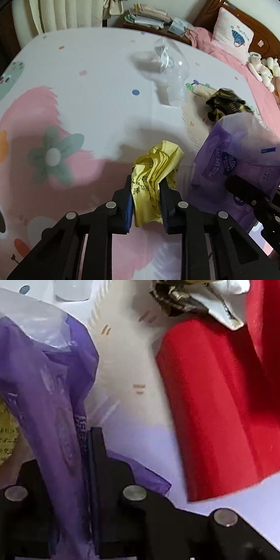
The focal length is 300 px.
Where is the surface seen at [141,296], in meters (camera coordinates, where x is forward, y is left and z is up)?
(0.201, -0.003, 0.088)

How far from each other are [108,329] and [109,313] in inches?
0.54

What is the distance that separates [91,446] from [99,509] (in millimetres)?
31

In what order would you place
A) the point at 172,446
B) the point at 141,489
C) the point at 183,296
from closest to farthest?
the point at 141,489 → the point at 183,296 → the point at 172,446

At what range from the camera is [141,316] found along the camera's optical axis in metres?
0.20

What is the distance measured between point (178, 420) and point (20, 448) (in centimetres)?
10.2

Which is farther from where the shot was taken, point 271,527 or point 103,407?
point 103,407

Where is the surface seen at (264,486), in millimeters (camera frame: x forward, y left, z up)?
(155, -71, -40)

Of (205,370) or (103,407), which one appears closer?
(205,370)

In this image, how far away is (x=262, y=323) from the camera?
138 millimetres

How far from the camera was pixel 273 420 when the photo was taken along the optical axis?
0.15 meters

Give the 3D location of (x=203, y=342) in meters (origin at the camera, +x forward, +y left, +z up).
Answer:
(0.152, -0.035, 0.040)

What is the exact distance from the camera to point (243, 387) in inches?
6.01

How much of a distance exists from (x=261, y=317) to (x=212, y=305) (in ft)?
0.09

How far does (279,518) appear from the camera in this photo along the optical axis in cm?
14.9

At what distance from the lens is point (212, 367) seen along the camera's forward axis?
151mm

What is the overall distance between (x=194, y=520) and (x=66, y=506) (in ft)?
0.12

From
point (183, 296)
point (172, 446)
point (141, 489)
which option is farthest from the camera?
point (172, 446)

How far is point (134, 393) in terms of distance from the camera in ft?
0.60

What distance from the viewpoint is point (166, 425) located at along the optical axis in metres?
0.17

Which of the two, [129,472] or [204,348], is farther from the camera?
[204,348]

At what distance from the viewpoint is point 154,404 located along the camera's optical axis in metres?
0.18

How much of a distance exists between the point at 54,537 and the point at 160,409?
0.11 meters
